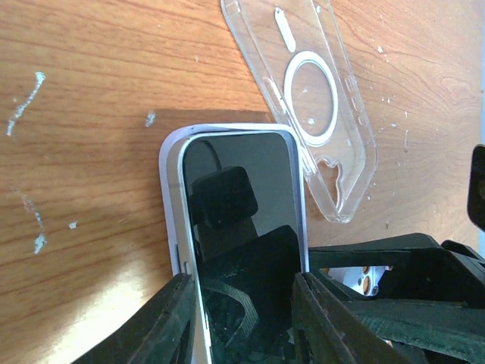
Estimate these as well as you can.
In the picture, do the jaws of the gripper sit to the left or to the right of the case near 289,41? left
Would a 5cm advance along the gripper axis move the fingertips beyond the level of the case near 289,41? No
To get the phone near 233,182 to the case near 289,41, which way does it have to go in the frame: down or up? up
